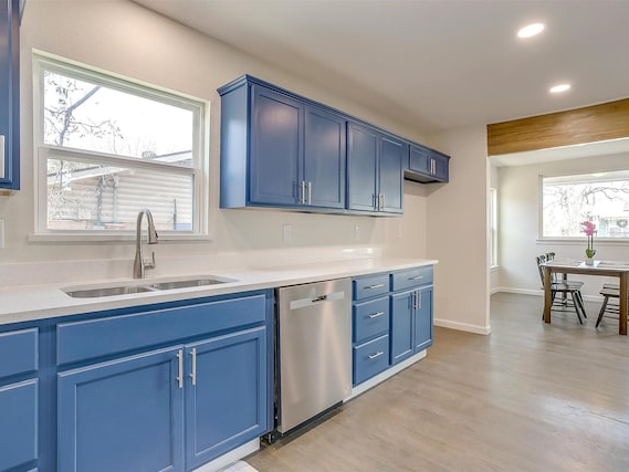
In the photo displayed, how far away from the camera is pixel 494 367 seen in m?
3.25

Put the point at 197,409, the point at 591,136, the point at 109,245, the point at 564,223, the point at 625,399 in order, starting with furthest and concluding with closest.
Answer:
1. the point at 564,223
2. the point at 591,136
3. the point at 625,399
4. the point at 109,245
5. the point at 197,409

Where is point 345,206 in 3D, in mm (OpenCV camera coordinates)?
(258, -249, 3015)

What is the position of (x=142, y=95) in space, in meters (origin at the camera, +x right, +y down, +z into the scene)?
(-1.07, -0.87, 2.25)

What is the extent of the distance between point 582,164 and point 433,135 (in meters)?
3.34

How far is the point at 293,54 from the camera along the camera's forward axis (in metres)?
2.71

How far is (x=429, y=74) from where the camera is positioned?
3037mm

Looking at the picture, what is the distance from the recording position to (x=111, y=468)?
57.2 inches

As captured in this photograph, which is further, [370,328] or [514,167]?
[514,167]

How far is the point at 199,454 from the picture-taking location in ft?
5.64

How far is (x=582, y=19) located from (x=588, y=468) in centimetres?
258

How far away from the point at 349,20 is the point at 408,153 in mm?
1768

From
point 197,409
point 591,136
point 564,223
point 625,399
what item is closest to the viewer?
point 197,409

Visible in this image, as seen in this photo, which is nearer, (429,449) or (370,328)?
(429,449)

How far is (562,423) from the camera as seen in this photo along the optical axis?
2.29m

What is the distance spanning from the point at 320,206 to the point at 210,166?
2.78 feet

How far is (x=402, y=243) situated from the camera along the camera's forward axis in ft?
14.5

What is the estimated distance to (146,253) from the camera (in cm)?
213

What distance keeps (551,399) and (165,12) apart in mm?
3685

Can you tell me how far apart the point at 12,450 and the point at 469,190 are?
453 cm

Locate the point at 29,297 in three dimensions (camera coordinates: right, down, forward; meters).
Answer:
(-1.16, 0.25, 1.47)

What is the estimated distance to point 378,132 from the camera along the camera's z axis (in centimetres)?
335

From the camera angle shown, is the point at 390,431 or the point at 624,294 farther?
the point at 624,294
